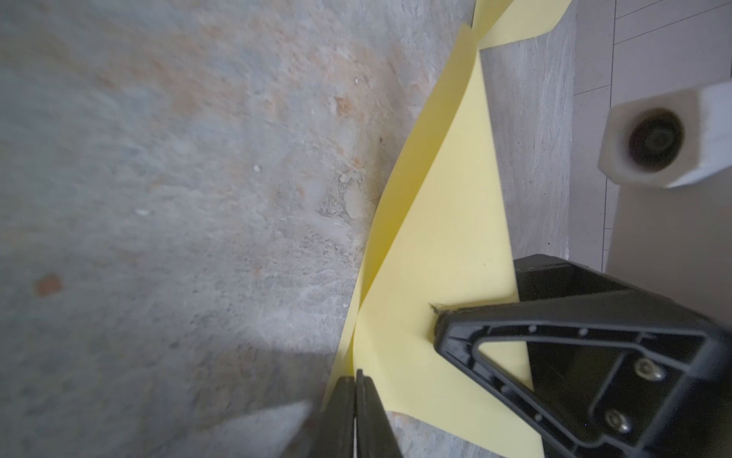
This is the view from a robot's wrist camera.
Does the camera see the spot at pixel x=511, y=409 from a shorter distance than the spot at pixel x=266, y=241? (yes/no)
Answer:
no
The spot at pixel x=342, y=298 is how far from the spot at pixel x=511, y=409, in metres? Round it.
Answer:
roughly 0.08 m
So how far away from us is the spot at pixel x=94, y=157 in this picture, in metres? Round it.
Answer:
roughly 0.05 m
